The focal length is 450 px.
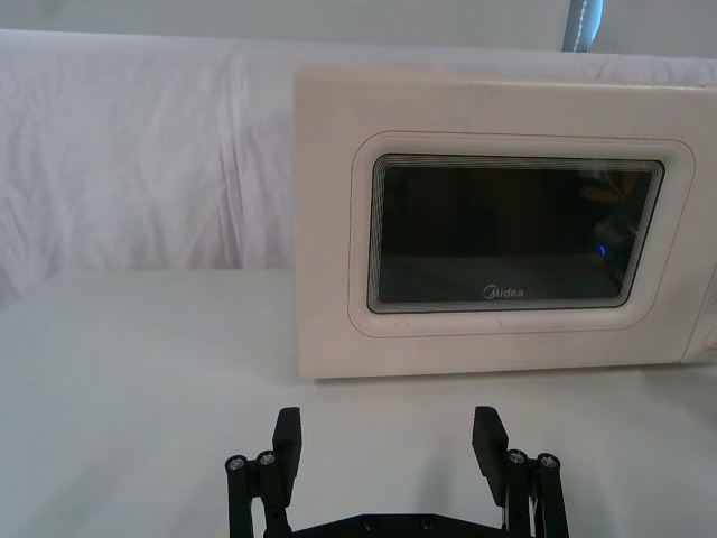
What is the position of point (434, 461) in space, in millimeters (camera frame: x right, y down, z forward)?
(51, 136, 314)

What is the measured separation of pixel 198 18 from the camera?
2.549ft

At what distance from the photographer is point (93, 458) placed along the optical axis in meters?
0.31

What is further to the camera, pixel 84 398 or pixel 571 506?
pixel 84 398

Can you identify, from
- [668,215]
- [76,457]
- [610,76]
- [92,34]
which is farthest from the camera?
[610,76]

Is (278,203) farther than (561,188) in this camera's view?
Yes

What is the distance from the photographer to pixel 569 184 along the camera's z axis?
1.099 ft

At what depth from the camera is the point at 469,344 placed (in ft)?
1.23

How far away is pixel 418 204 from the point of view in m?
0.32

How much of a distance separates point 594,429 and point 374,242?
0.23m

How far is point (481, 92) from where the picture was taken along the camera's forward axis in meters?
0.29

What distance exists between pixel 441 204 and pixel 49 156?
58.2 cm

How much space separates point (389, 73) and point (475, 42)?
67.7 centimetres

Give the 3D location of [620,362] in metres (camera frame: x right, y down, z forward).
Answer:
(0.236, 0.085, 0.403)

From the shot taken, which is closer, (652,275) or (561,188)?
(561,188)

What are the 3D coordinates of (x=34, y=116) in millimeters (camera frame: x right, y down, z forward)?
(-443, -208, 595)

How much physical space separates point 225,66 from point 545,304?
50.8cm

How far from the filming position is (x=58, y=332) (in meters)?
0.46

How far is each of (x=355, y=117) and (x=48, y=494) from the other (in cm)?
31.3

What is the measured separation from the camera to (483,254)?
351 mm

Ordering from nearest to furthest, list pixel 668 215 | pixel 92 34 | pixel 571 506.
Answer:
pixel 571 506, pixel 668 215, pixel 92 34

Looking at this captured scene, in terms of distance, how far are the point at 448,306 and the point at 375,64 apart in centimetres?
40.2

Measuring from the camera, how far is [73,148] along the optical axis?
61.3 centimetres
